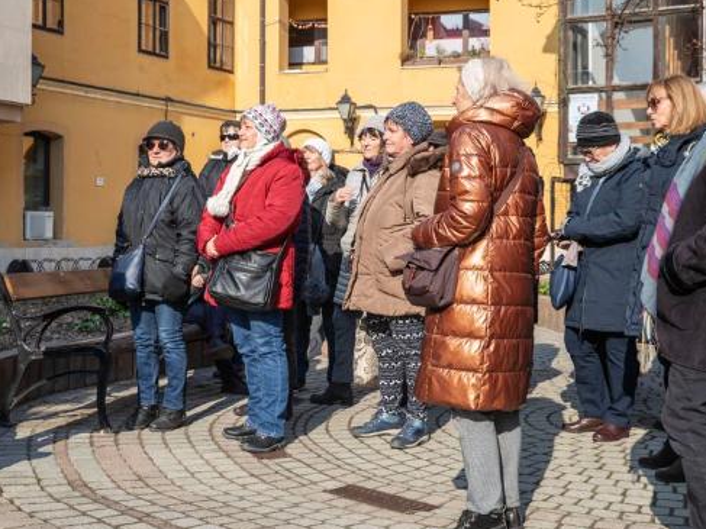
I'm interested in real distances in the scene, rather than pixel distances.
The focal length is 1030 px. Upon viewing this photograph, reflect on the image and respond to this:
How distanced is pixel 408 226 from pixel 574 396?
2.49 m

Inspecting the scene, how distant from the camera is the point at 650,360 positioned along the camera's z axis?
363 inches

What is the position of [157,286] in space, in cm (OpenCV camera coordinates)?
(-117, 13, 614)

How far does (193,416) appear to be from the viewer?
266 inches

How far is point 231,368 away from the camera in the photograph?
765 cm

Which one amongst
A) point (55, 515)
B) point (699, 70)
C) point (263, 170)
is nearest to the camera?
point (55, 515)

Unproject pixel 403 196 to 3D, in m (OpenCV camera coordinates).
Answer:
(0.30, -0.40, 6.08)

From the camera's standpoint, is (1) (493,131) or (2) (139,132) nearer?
(1) (493,131)

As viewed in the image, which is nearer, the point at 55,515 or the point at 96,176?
the point at 55,515

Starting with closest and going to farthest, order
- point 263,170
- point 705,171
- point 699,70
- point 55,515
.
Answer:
1. point 705,171
2. point 55,515
3. point 263,170
4. point 699,70

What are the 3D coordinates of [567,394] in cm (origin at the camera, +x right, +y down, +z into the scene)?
(164, 100, 784)

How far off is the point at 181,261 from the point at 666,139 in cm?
299

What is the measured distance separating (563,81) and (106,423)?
19117 mm

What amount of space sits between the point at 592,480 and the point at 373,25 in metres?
21.7

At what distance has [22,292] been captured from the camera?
630 centimetres

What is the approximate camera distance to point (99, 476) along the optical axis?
515 cm

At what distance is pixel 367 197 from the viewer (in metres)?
6.33

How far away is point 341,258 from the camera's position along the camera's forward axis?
788 centimetres

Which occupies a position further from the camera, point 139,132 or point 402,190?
point 139,132

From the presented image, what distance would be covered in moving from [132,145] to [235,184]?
1853 cm

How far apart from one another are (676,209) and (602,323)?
2.37 m

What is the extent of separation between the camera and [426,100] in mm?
25203

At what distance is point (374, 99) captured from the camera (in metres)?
25.8
